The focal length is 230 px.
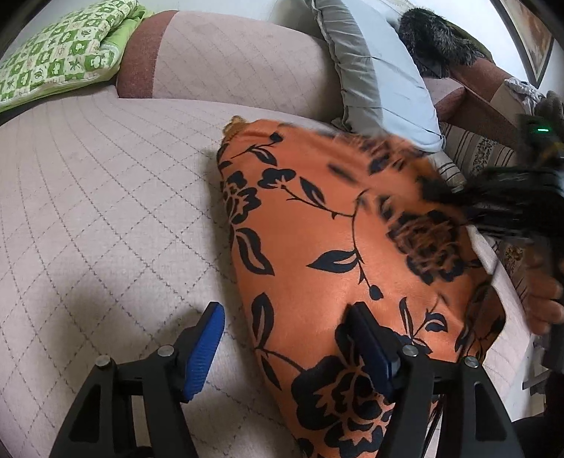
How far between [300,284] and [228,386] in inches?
2.89

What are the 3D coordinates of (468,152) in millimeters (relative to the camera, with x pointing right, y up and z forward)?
(597, 261, 523)

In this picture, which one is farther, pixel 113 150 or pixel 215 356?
pixel 113 150

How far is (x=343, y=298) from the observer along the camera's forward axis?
0.378 feet

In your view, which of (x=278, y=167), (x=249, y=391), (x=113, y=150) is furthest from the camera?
(x=113, y=150)

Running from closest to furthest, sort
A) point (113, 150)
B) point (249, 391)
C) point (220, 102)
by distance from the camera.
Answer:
point (249, 391), point (113, 150), point (220, 102)

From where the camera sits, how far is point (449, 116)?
1.915ft

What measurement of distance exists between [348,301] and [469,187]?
0.424 feet

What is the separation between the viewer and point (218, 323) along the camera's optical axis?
0.104m

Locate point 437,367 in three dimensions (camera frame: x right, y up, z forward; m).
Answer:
(0.059, -0.051, 0.059)

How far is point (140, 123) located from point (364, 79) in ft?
1.369

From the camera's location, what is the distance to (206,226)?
17.7cm

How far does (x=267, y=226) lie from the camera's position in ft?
0.472

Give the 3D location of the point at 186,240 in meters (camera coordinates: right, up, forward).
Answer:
(-0.072, -0.008, 0.162)

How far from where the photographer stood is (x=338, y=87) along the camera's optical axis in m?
0.461

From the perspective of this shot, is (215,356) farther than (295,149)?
No

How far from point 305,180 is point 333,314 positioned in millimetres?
101

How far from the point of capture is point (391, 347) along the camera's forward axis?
0.072 meters

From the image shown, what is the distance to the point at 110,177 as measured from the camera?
0.176 metres

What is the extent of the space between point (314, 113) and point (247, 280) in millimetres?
485

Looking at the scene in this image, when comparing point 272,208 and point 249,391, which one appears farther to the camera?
point 272,208

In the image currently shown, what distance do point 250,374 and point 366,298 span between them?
0.082 meters

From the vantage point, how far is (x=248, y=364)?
0.388 feet
